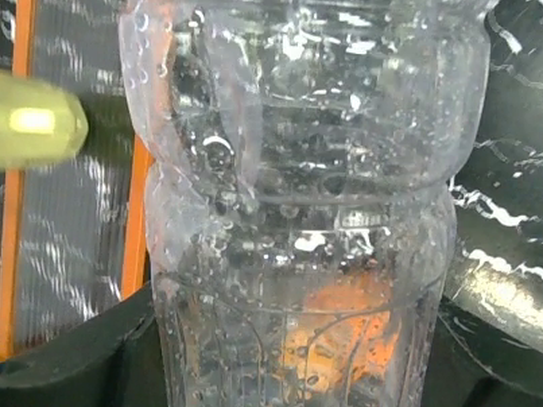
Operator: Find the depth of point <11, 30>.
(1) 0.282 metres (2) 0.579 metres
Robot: (2) 0.579 metres
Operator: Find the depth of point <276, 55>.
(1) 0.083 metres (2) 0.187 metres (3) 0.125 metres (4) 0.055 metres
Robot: (1) 0.083 metres
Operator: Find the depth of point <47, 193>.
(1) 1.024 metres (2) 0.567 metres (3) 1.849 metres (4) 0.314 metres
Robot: (2) 0.567 metres
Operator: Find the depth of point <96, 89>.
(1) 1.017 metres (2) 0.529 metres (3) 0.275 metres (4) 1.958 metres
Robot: (2) 0.529 metres
